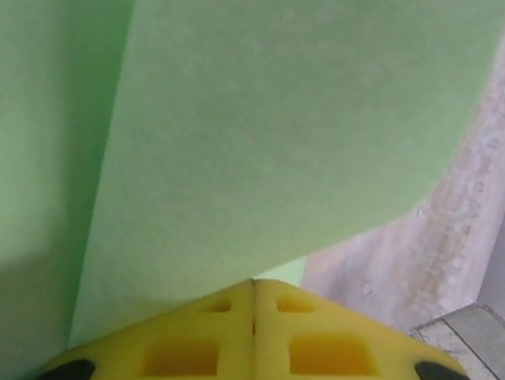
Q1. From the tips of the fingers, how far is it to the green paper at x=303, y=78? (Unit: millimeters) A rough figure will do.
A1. 48mm.

